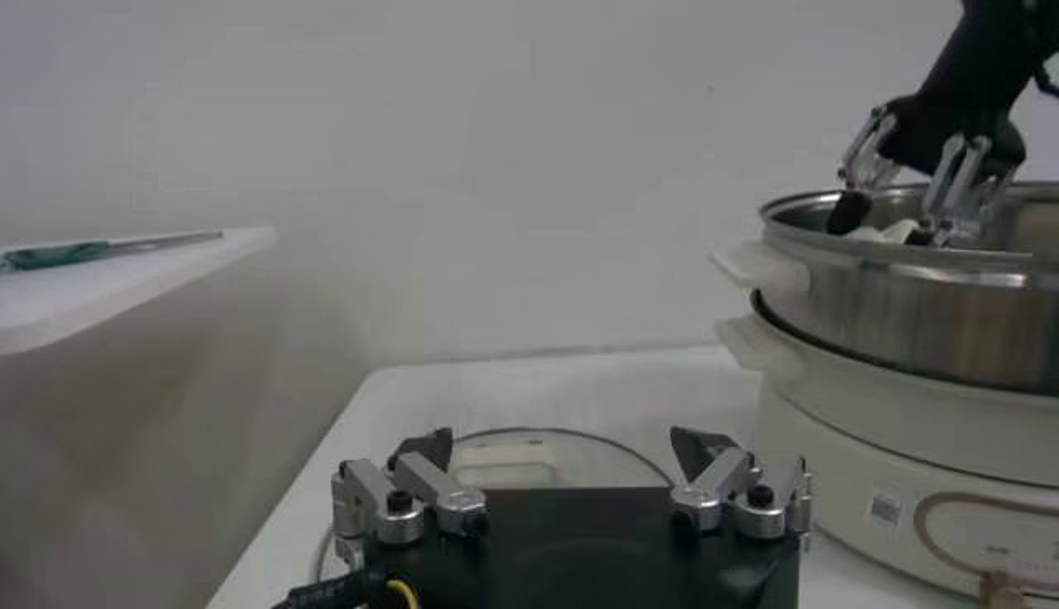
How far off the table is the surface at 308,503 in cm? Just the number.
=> 0.0
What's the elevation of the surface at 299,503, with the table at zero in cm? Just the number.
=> 0.0
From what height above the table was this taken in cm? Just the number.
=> 29.6
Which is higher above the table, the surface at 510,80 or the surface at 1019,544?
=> surface at 510,80
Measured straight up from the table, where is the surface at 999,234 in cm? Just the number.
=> 17.9
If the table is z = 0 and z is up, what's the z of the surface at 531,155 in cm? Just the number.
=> 26.0
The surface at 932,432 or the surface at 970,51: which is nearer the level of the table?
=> surface at 932,432
